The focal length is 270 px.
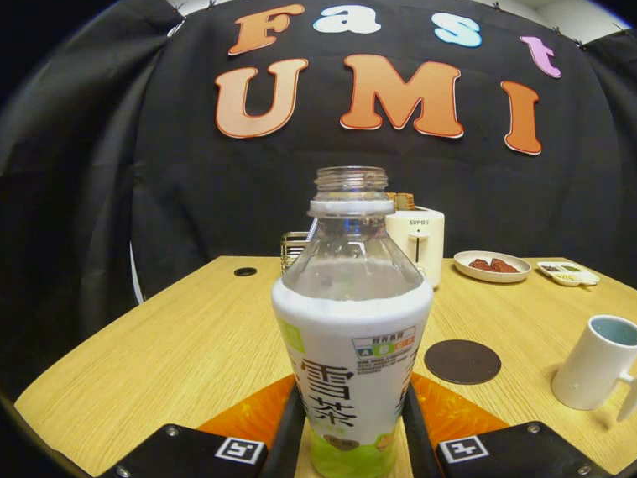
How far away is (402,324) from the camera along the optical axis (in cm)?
8.1

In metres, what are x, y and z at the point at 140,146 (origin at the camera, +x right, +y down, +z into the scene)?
(-0.635, -0.382, 0.765)

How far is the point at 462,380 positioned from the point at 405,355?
0.666ft

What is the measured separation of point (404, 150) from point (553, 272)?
0.532 m

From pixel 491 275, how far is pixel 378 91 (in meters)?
0.611

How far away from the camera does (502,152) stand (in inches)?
25.68

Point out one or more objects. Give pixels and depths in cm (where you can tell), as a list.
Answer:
- table [188, 352]: 28.0 cm
- cup [595, 363]

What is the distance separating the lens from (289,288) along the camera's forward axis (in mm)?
93

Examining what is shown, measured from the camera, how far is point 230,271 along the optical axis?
1.997 ft

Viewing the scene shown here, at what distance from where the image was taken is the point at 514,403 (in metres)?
0.162

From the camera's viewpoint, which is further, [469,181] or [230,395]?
[469,181]

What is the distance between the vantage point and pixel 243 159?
0.747m

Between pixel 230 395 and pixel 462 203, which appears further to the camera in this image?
pixel 462 203

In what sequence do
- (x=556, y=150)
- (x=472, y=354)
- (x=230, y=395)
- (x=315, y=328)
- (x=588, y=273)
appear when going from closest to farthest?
(x=315, y=328)
(x=230, y=395)
(x=472, y=354)
(x=588, y=273)
(x=556, y=150)

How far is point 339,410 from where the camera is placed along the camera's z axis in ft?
0.302

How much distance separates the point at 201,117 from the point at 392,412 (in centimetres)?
92.4

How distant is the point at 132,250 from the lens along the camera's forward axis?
792mm

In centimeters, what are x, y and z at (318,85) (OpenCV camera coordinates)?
(-1.7, -49.9, 66.4)
